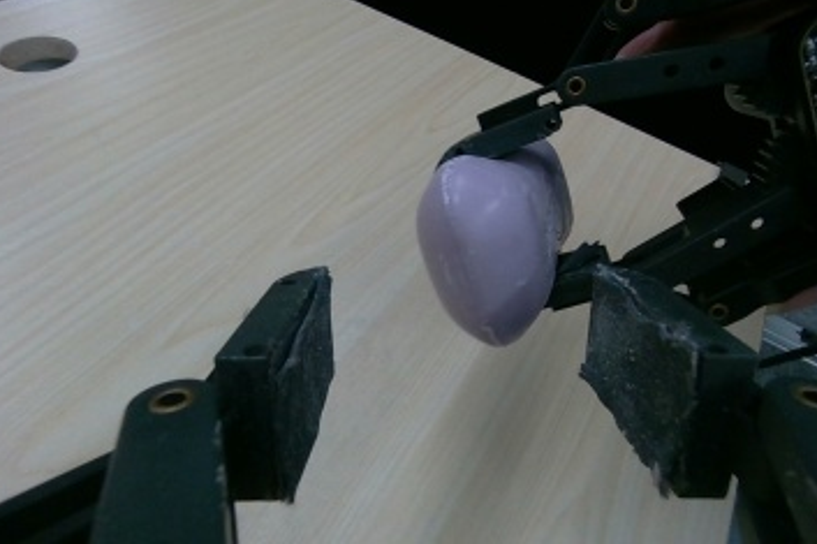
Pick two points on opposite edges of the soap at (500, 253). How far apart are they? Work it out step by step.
Actual span ≈ 5.1 cm
Opposite edges: (482, 155), (517, 339)
Apparent span = √((517 − 482)² + (339 − 155)²) = 187 px
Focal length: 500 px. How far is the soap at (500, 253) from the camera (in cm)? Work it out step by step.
Depth = focal length × actual span ÷ apparent span = 500 × 5.1 ÷ 187 = 13.6 cm
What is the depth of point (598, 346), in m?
0.094
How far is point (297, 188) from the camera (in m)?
0.321
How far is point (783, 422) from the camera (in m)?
0.059
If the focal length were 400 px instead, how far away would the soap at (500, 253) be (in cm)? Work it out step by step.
Depth = focal length × actual span ÷ apparent span = 400 × 5.1 ÷ 187 = 10.9 cm
